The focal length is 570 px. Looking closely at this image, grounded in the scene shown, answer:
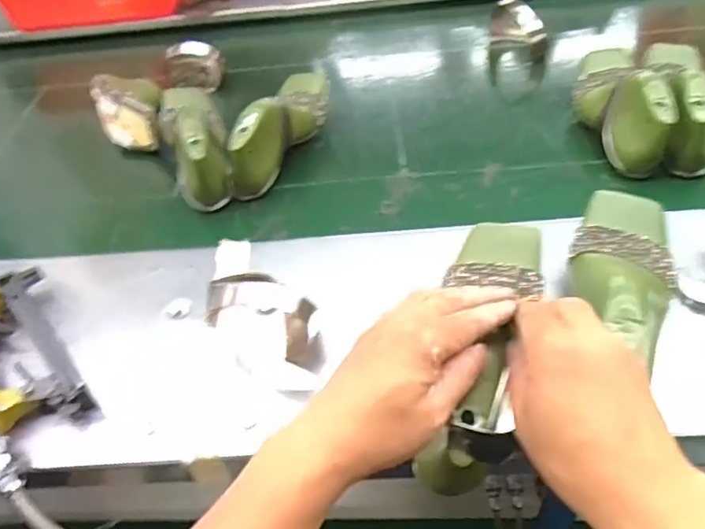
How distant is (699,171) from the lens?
689mm

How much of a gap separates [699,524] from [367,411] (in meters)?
0.165

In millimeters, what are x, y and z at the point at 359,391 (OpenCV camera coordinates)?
(4, 71, 318)

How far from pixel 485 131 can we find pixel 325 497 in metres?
0.625

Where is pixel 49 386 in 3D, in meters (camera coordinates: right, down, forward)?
(-0.250, 0.100, 0.465)

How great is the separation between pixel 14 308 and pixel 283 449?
368 millimetres

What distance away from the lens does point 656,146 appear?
0.676 m

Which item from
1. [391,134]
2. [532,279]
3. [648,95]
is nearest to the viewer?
[532,279]

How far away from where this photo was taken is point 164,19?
118.1cm

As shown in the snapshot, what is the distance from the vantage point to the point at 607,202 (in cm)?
52.0

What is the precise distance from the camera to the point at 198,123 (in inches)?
27.32

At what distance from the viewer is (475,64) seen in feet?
3.245

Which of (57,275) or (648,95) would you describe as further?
(648,95)

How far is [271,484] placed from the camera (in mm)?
306

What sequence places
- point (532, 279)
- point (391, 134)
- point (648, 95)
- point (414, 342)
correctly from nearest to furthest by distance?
point (414, 342) < point (532, 279) < point (648, 95) < point (391, 134)

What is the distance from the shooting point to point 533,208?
0.675 meters

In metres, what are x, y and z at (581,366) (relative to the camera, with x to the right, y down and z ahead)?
(0.123, 0.055, 0.308)

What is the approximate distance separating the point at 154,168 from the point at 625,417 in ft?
2.342

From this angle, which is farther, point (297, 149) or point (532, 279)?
point (297, 149)

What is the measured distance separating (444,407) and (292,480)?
0.094 meters

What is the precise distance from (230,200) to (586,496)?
551 millimetres

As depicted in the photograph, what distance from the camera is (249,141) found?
69.3 centimetres

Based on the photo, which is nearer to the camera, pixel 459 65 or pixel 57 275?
pixel 57 275
